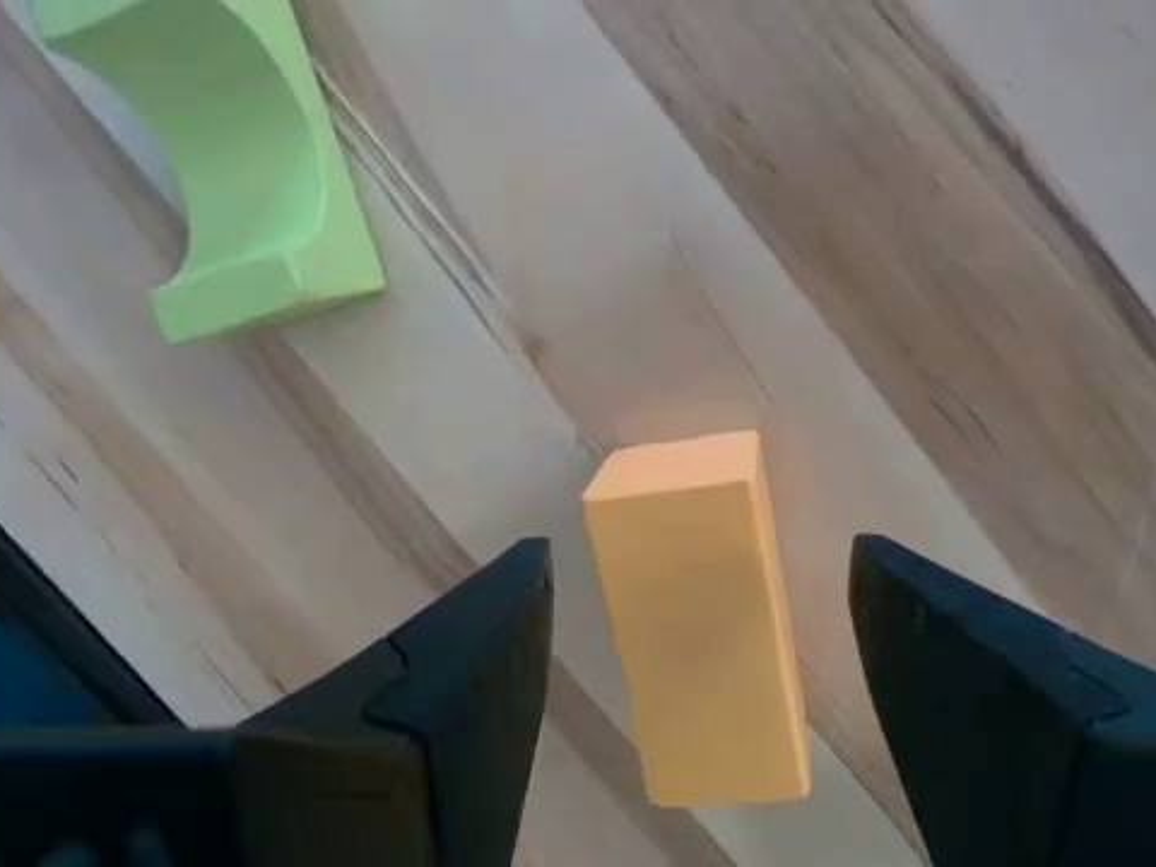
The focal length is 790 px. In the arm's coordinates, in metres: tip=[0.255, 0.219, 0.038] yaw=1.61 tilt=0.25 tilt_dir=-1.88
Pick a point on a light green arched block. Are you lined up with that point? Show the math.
Light green arched block: at (232, 150)
Spot straight below the gripper: (729, 525)
Gap right in the picture ≈ -0.088 m
Gap up in the picture ≈ 0.058 m
Picture right, in the arm's axes = (cos(yaw), sin(yaw)) = (cos(1.61), sin(1.61)) = (-0.039, 0.999)
Picture up, in the arm's axes = (-sin(yaw), cos(yaw)) = (-0.999, -0.039)
Move = gap right · picture right + gap up · picture up = -0.088 · (-0.039, 0.999) + 0.058 · (-0.999, -0.039) = (-0.055, -0.090) m
New position = tip + move = (0.255, 0.219) + (-0.055, -0.090) = (0.200, 0.129) m
Length of the move = √((-0.055)² + (-0.090)²) = 0.105 m
Lined up (within 0.02 m)? 0.105 ≥ 0.02, so no
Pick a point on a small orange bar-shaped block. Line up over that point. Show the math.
Small orange bar-shaped block: at (692, 615)
Spot straight below the gripper: (729, 525)
Gap right in the picture ≈ -0.006 m
Gap up in the picture ≈ -0.016 m
Picture right, in the arm's axes = (cos(yaw), sin(yaw)) = (cos(1.61), sin(1.61)) = (-0.039, 0.999)
Picture up, in the arm's axes = (-sin(yaw), cos(yaw)) = (-0.999, -0.039)
Move = gap right · picture right + gap up · picture up = -0.006 · (-0.039, 0.999) + (-0.016) · (-0.999, -0.039) = (0.016, -0.005) m
New position = tip + move = (0.255, 0.219) + (0.016, -0.005) = (0.271, 0.214) m
Length of the move = √(0.016² + (-0.005)²) = 0.017 m
Lined up before the move (within 0.02 m)? 0.017 < 0.02, so yes
